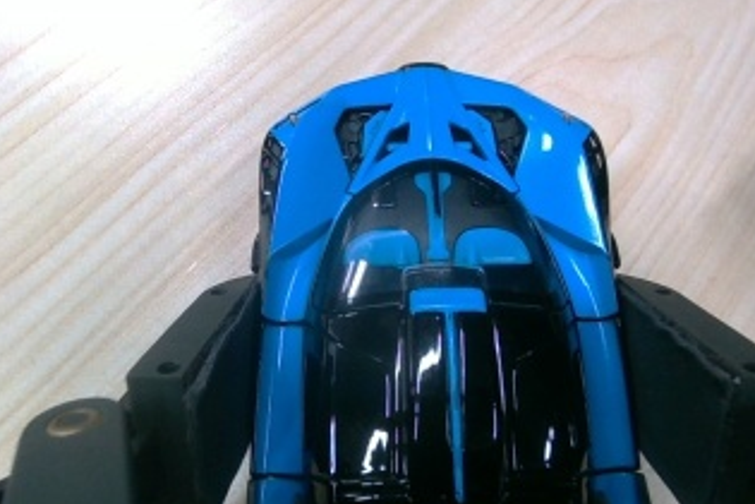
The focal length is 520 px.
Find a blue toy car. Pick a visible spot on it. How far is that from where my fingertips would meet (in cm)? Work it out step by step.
Where the fingertips would meet: at (425, 311), depth ≈ 11.4 cm
Blue toy car: at (447, 452), depth ≈ 7.0 cm
Ahead = object depth − fingertip depth = 7.0 − 11.4 = -4.4 cm
Right of the fingertips ≈ -0.1 cm
Down from the fingertips ≈ 1.6 cm
Total distance = √(ahead² + right² + down²) = √((-4.4)² + (-0.1)² + 1.6²) = 4.7 cm
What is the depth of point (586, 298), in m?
0.079
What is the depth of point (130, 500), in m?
0.049
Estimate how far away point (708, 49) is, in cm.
14.0
